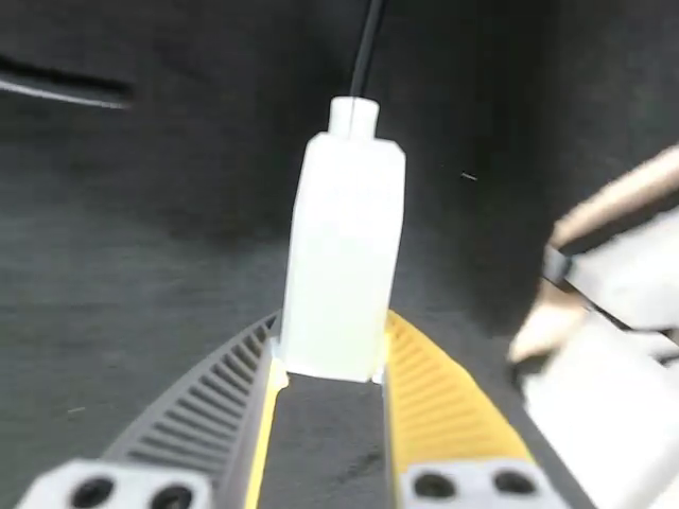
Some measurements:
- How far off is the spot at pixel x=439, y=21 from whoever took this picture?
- 124 millimeters.
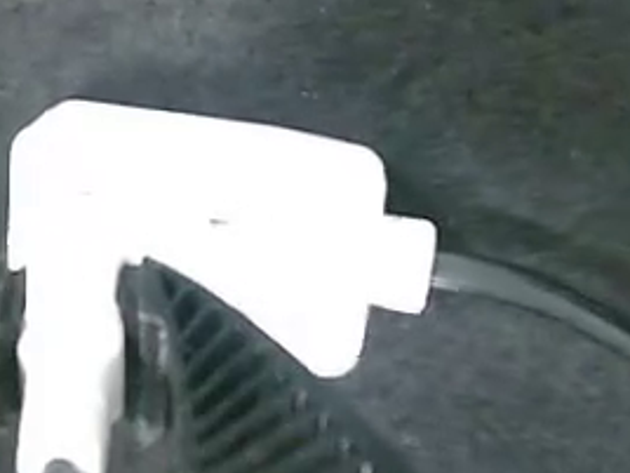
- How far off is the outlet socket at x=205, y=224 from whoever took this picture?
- 141 millimeters.
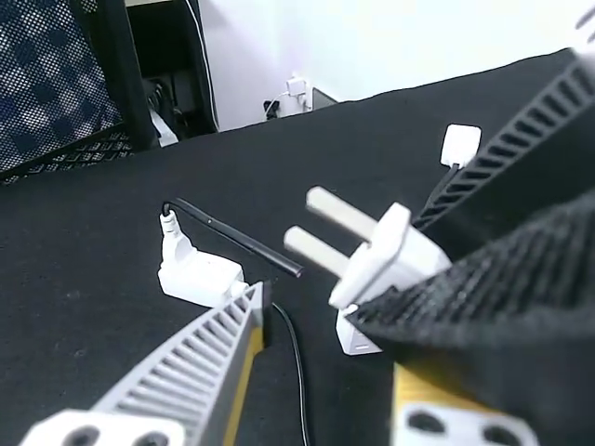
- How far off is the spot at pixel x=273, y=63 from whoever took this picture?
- 1431 millimeters.
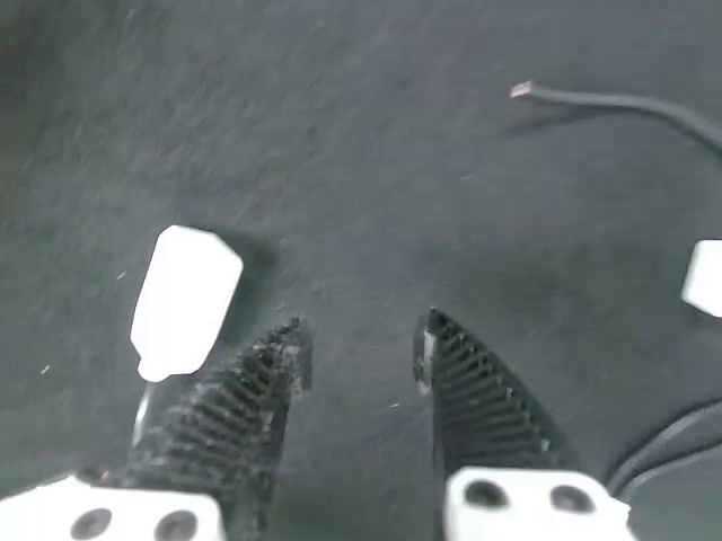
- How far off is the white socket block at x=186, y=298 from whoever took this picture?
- 203 millimeters.
